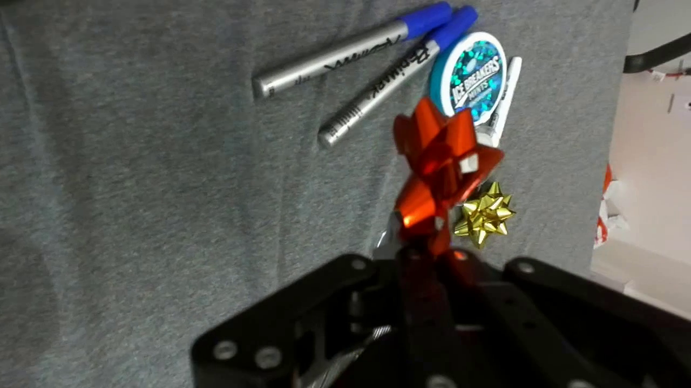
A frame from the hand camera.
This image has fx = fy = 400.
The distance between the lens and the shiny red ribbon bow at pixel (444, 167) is 5.1 in.
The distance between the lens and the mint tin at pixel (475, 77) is 13.7 in.
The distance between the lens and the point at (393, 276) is 4.8 in.
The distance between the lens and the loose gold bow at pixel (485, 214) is 16.0 in.
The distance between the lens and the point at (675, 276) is 65.4 in.
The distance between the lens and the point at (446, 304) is 3.7 in.
